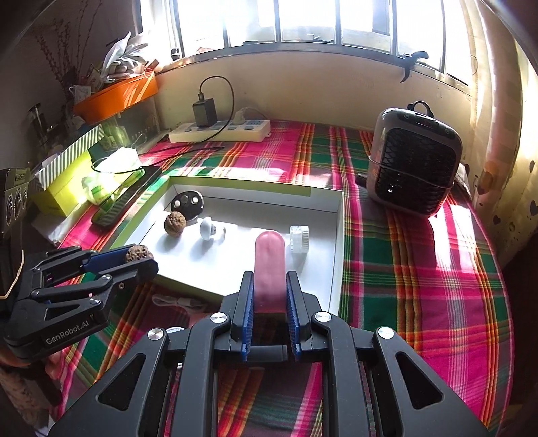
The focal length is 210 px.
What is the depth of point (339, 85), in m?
0.388
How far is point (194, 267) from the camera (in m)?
0.210
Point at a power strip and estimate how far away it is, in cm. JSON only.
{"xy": [253, 129], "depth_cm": 40.1}
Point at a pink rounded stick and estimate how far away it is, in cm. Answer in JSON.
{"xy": [269, 249], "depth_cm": 11.7}
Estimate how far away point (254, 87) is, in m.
0.444
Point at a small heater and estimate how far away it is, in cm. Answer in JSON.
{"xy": [415, 155], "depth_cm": 18.0}
